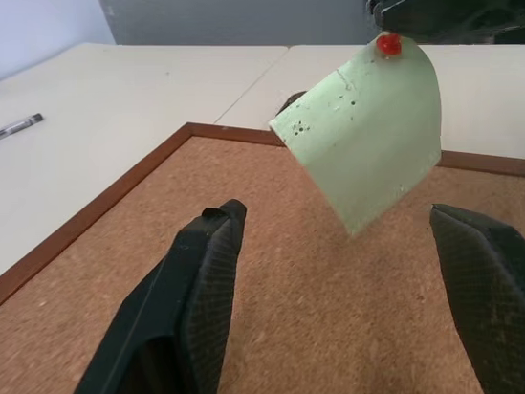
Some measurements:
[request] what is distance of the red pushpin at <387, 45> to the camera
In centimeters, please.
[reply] 11.4 cm
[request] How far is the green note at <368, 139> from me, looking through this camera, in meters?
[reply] 0.120 m
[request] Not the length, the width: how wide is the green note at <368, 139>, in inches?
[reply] 2.1 in
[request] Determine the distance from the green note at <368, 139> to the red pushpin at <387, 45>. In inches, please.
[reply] 1.1 in
